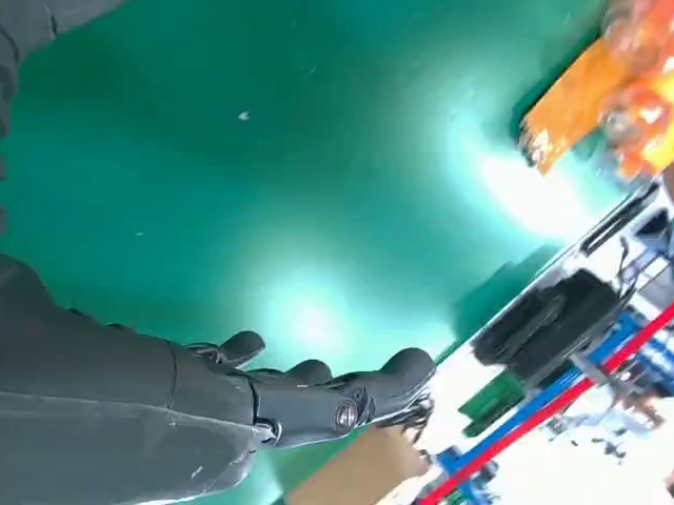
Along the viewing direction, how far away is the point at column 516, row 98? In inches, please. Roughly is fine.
16 inches from the camera.
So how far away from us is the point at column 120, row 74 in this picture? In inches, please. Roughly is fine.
Estimated at 8 inches.
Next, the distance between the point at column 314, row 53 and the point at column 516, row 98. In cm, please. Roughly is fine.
roughly 22 centimeters
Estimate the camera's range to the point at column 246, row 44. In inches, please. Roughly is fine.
The point at column 246, row 44 sits about 9 inches away.
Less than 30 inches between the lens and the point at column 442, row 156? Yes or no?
Yes.
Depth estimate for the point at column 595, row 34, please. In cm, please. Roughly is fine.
About 40 centimeters.
